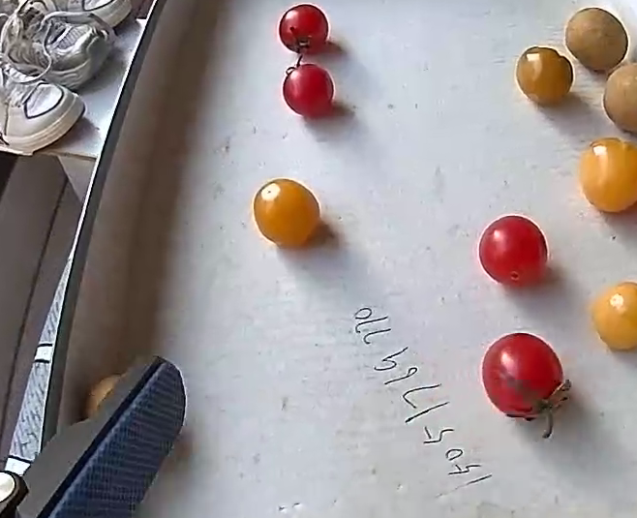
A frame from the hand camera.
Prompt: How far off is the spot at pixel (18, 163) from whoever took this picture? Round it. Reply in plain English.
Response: The depth at the spot at pixel (18, 163) is 0.85m.

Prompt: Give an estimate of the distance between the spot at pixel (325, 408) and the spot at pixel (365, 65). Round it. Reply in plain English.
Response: Between the spot at pixel (325, 408) and the spot at pixel (365, 65), the distance is 0.14m.

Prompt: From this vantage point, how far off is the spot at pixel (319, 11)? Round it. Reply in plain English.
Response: The image puts the spot at pixel (319, 11) at a depth of 0.24m.

